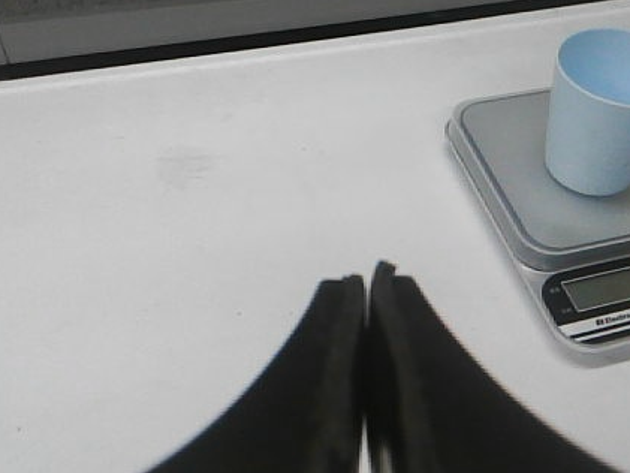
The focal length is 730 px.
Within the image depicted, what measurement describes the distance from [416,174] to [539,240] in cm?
11.6

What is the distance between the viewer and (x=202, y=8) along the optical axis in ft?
1.940

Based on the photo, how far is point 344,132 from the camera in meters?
0.547

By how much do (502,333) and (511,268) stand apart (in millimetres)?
49

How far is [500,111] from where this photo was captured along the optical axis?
1.649 feet

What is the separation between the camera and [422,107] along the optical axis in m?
0.566

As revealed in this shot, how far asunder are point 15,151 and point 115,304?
166 millimetres

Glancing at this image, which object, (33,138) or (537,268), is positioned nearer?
(537,268)

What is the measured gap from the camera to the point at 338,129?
0.550 metres

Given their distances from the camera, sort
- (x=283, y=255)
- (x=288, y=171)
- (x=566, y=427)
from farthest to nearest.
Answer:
(x=288, y=171), (x=283, y=255), (x=566, y=427)

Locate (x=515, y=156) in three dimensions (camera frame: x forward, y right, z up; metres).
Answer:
(0.473, 0.132, 0.052)

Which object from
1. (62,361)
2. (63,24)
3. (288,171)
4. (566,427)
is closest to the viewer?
(566,427)

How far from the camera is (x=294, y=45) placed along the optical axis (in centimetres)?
62.3

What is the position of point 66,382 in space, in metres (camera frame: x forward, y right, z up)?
(0.417, -0.132, -0.077)

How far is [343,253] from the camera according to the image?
47.1cm

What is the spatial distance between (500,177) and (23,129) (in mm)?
349

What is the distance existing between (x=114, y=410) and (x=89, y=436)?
0.017 metres

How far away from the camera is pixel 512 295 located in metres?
0.445

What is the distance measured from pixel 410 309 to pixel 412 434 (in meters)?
0.034

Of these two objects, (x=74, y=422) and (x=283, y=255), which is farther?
(x=283, y=255)

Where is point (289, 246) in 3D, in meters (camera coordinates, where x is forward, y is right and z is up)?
(0.476, -0.016, -0.006)

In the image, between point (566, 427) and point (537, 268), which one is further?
point (537, 268)

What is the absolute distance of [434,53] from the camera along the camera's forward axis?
2.013 feet
